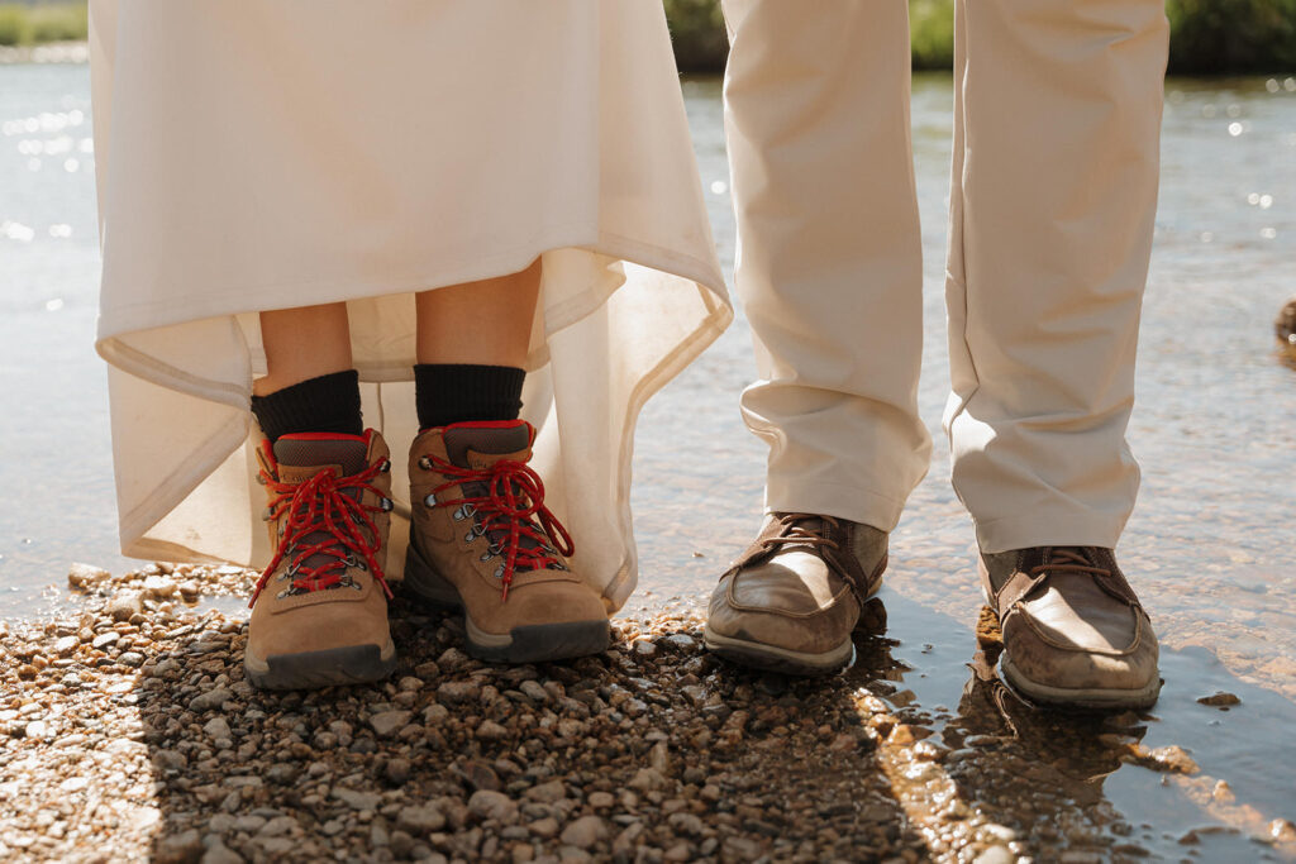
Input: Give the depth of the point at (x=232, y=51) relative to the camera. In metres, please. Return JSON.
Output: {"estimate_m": 1.362}
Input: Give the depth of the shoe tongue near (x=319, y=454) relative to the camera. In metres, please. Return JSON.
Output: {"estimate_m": 1.458}
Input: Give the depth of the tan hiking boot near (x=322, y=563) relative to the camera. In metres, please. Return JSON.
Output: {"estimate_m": 1.442}
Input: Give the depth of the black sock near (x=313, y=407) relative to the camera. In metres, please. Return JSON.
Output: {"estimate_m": 1.457}
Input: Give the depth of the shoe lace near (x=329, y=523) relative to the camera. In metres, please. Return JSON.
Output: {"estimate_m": 1.449}
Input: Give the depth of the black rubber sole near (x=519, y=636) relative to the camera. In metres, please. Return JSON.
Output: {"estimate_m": 1.437}
